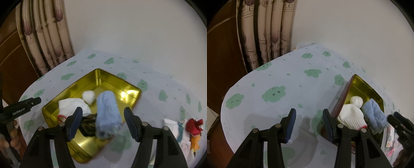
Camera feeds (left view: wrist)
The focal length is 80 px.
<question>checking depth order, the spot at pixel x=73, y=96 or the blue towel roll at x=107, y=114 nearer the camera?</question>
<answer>The blue towel roll at x=107, y=114</answer>
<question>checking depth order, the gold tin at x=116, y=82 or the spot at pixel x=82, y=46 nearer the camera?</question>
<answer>The gold tin at x=116, y=82</answer>
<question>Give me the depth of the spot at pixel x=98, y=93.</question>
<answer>About 26.4 cm</answer>
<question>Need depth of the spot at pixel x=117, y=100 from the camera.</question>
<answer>About 24.0 cm</answer>
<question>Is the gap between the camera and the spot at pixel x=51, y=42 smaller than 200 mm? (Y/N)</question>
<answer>N</answer>
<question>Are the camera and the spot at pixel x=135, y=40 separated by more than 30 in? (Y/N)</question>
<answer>N</answer>
